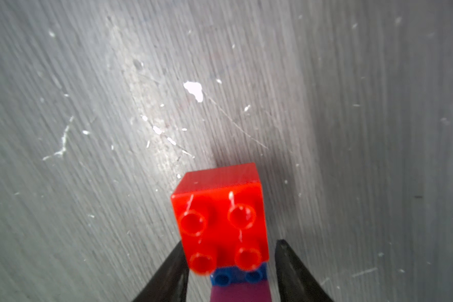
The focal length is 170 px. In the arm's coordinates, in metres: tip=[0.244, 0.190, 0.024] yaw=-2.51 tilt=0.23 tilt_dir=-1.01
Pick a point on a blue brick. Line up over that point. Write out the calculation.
Blue brick: at (236, 277)
Where the gripper would land: (239, 231)
Error right in the image ≈ -0.001 m
Error up in the image ≈ -0.007 m
Image right, in the arm's axes = (cos(yaw), sin(yaw)) = (cos(-2.51), sin(-2.51)) = (-0.807, -0.590)
Image up, in the arm's axes = (-sin(yaw), cos(yaw)) = (0.590, -0.807)
Move = error right × image right + error up × image up = -0.001 × (-0.807, -0.590) + (-0.007) × (0.590, -0.807) = (-0.003, 0.006) m
Target = tip + move = (0.244, 0.190) + (-0.003, 0.006) = (0.241, 0.196) m
Length of the move = √((-0.003)² + 0.006²) = 0.007 m
Lined up before the move (within 0.02 m)? 0.007 < 0.02, so yes
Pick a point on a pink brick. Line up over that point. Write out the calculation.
Pink brick: at (239, 292)
Where the gripper would land: (239, 231)
Error right in the image ≈ 0.000 m
Error up in the image ≈ -0.010 m
Image right, in the arm's axes = (cos(yaw), sin(yaw)) = (cos(-2.51), sin(-2.51)) = (-0.807, -0.590)
Image up, in the arm's axes = (-sin(yaw), cos(yaw)) = (0.590, -0.807)
Move = error right × image right + error up × image up = 0.000 × (-0.807, -0.590) + (-0.010) × (0.590, -0.807) = (-0.006, 0.008) m
Target = tip + move = (0.244, 0.190) + (-0.006, 0.008) = (0.238, 0.198) m
Length of the move = √((-0.006)² + 0.008²) = 0.010 m
Lined up before the move (within 0.02 m)? 0.010 < 0.02, so yes
